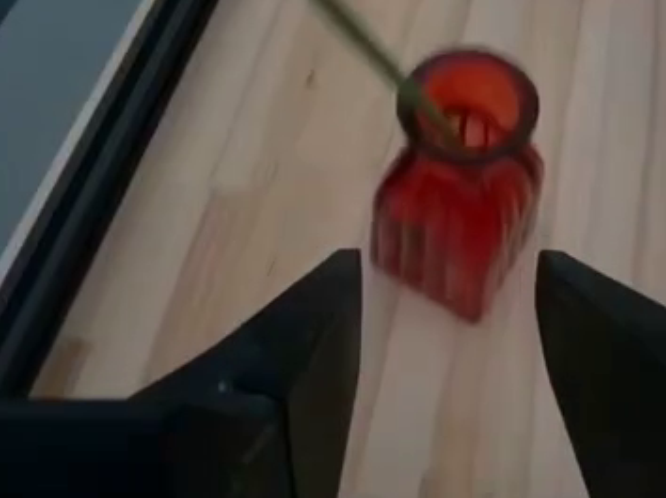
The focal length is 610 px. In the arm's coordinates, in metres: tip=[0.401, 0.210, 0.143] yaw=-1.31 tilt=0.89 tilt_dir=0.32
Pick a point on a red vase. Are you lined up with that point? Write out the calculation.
Red vase: pixel (454, 215)
Where the gripper would land, going straight down: (457, 414)
Offset right in the image ≈ 0.001 m
Offset up in the image ≈ 0.049 m
Image right, in the arm's axes = (cos(yaw), sin(yaw)) = (cos(-1.31), sin(-1.31)) = (0.258, -0.966)
Image up, in the arm's axes = (-sin(yaw), cos(yaw)) = (0.966, 0.258)
Move = offset right × image right + offset up × image up = 0.001 × (0.258, -0.966) + 0.049 × (0.966, 0.258) = (0.048, 0.012) m
Target = tip + move = (0.401, 0.210) + (0.048, 0.012) = (0.449, 0.222) m
Distance to move = √(0.048² + 0.012²) = 0.049 m
Lined up (within 0.02 m)? 0.049 ≥ 0.02, so no
